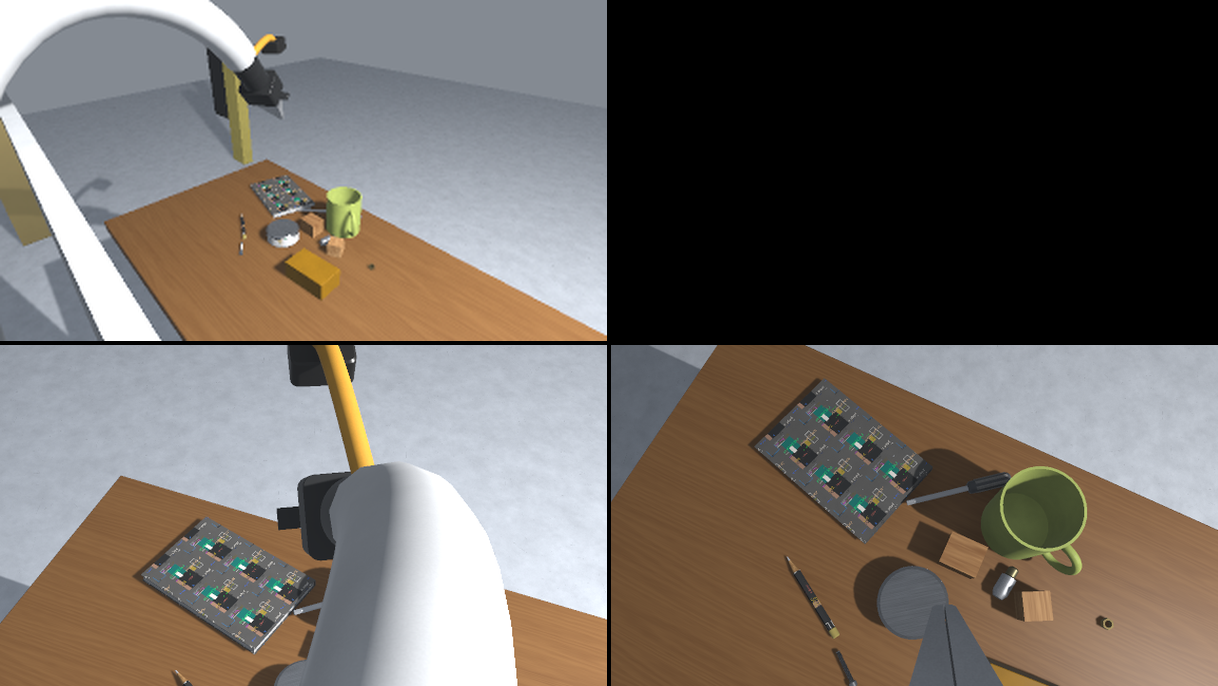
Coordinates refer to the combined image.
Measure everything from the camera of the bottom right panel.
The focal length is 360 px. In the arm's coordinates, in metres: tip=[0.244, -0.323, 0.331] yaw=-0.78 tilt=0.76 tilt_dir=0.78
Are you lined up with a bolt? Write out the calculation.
Bolt: pixel (846, 670)
Where the gripper would land if it went straight down: (920, 595)
Offset right in the image ≈ -0.090 m
Offset up in the image ≈ -0.085 m
Image right, in the arm's axes = (cos(yaw), sin(yaw)) = (cos(-0.78), sin(-0.78)) = (0.711, -0.703)
Image up, in the arm's axes = (-sin(yaw), cos(yaw)) = (0.703, 0.711)
Move = offset right × image right + offset up × image up = -0.090 × (0.711, -0.703) + (-0.085) × (0.703, 0.711) = (-0.124, 0.003) m
Target = tip + move = (0.244, -0.323) + (-0.124, 0.003) = (0.120, -0.320) m
Distance to move = √((-0.124)² + 0.003²) = 0.124 m
Lined up (within 0.02 m)? 0.124 ≥ 0.02, so no
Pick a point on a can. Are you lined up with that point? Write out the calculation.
Can: pixel (910, 601)
Where the gripper would land if it went straight down: (920, 595)
Offset right in the image ≈ -0.011 m
Offset up in the image ≈ -0.006 m
Image right, in the arm's axes = (cos(yaw), sin(yaw)) = (cos(-0.78), sin(-0.78)) = (0.711, -0.703)
Image up, in the arm's axes = (-sin(yaw), cos(yaw)) = (0.703, 0.711)
Move = offset right × image right + offset up × image up = -0.011 × (0.711, -0.703) + (-0.006) × (0.703, 0.711) = (-0.012, 0.003) m
Target = tip + move = (0.244, -0.323) + (-0.012, 0.003) = (0.232, -0.320) m
Distance to move = √((-0.012)² + 0.003²) = 0.012 m
Lined up (within 0.02 m)? 0.012 < 0.02, so yes
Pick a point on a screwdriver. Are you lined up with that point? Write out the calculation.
Screwdriver: pixel (969, 487)
Where the gripper would land if it went straight down: (920, 595)
Offset right in the image ≈ 0.069 m
Offset up in the image ≈ 0.136 m
Image right, in the arm's axes = (cos(yaw), sin(yaw)) = (cos(-0.78), sin(-0.78)) = (0.711, -0.703)
Image up, in the arm's axes = (-sin(yaw), cos(yaw)) = (0.703, 0.711)
Move = offset right × image right + offset up × image up = 0.069 × (0.711, -0.703) + 0.136 × (0.703, 0.711) = (0.145, 0.048) m
Target = tip + move = (0.244, -0.323) + (0.145, 0.048) = (0.389, -0.275) m
Distance to move = √(0.145² + 0.048²) = 0.153 m
Lined up (within 0.02 m)? 0.153 ≥ 0.02, so no
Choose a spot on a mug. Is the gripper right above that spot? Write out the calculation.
Mug: pixel (1036, 517)
Where the gripper would land if it went straight down: (920, 595)
Offset right in the image ≈ 0.158 m
Offset up in the image ≈ 0.096 m
Image right, in the arm's axes = (cos(yaw), sin(yaw)) = (cos(-0.78), sin(-0.78)) = (0.711, -0.703)
Image up, in the arm's axes = (-sin(yaw), cos(yaw)) = (0.703, 0.711)
Move = offset right × image right + offset up × image up = 0.158 × (0.711, -0.703) + 0.096 × (0.703, 0.711) = (0.180, -0.043) m
Target = tip + move = (0.244, -0.323) + (0.180, -0.043) = (0.424, -0.366) m
Distance to move = √(0.180² + (-0.043)²) = 0.185 m
Lined up (within 0.02 m)? 0.185 ≥ 0.02, so no
